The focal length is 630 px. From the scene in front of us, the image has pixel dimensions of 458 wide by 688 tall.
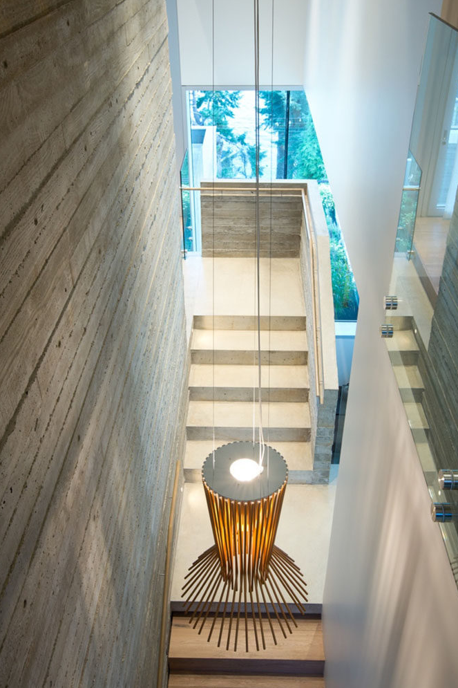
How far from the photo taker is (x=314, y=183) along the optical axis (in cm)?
691

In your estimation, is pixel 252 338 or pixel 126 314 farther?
pixel 252 338

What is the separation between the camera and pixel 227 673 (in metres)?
4.81

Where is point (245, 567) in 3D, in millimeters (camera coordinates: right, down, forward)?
(72, 963, 2767)

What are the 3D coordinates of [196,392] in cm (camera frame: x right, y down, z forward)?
(-31, 45, 598)

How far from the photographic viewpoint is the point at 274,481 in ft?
8.17

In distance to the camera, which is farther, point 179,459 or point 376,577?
point 179,459

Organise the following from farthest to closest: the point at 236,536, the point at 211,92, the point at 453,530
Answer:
1. the point at 211,92
2. the point at 236,536
3. the point at 453,530

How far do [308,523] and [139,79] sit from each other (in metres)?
3.78

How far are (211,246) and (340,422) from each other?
266 centimetres

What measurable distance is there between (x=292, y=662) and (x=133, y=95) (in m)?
4.07

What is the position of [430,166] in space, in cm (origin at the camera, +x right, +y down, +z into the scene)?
(56, -49, 172)

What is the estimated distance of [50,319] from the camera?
1648 millimetres

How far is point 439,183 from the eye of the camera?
1.63 m

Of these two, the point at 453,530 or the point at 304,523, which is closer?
the point at 453,530

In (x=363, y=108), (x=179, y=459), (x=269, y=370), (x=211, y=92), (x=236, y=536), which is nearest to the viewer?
(x=236, y=536)

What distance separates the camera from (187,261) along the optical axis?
768 centimetres

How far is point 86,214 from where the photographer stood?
1997 millimetres

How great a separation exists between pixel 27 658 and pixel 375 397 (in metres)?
1.84

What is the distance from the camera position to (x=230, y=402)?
602 cm

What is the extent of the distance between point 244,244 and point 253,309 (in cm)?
127

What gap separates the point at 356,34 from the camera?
340cm

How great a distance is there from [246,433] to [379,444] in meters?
2.96
